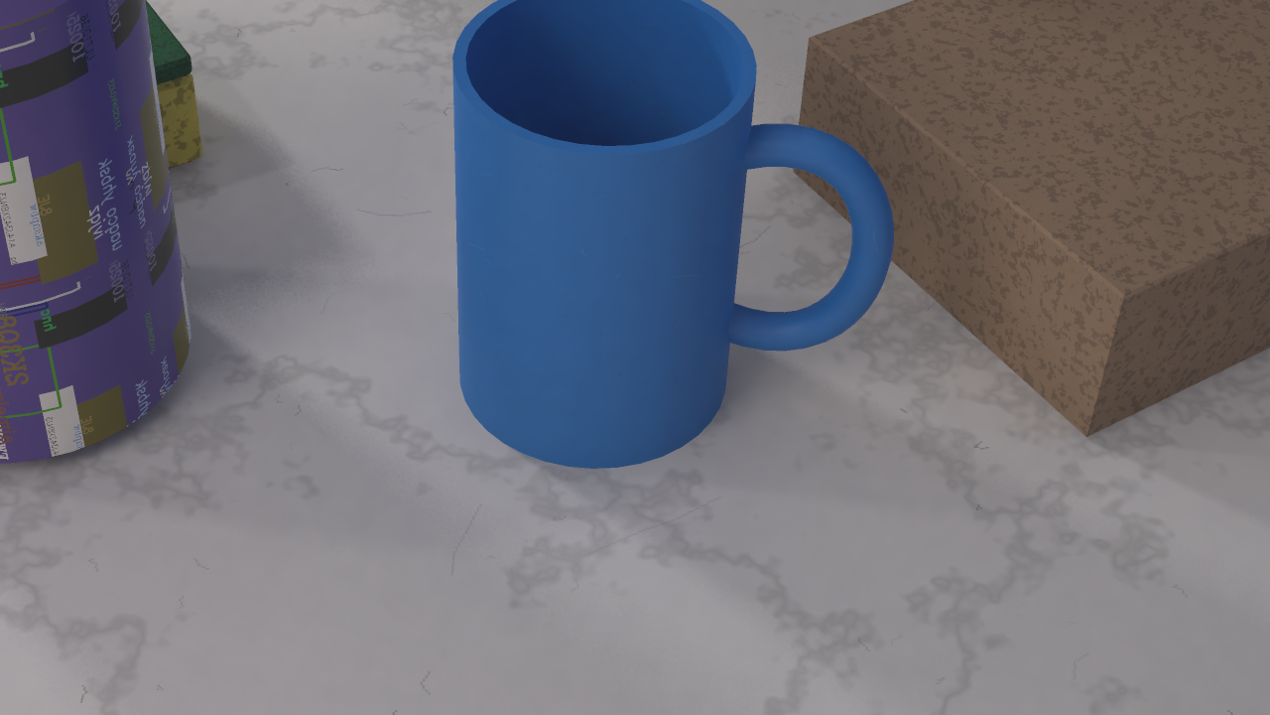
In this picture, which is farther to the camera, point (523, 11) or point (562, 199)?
point (523, 11)

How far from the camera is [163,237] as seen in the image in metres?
0.502

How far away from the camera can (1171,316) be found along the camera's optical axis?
521mm

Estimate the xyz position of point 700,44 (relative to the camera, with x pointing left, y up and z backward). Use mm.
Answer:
(-16, 75, -502)

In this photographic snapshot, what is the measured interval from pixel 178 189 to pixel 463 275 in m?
0.127

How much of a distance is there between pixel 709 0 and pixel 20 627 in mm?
312

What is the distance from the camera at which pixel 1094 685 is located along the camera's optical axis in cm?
47.7

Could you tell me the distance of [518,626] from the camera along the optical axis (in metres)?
0.483

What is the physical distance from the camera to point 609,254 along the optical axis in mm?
473

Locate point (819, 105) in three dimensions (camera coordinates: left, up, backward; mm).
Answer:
(-51, 70, -586)

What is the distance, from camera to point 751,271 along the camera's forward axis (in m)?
0.578

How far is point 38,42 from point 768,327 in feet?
0.618

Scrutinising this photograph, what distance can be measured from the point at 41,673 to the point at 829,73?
26.1 centimetres

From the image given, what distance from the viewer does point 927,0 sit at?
1.945 ft

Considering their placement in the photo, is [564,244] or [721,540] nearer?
[564,244]

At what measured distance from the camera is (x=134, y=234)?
0.487m

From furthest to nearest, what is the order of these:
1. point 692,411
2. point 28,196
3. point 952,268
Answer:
point 952,268
point 692,411
point 28,196
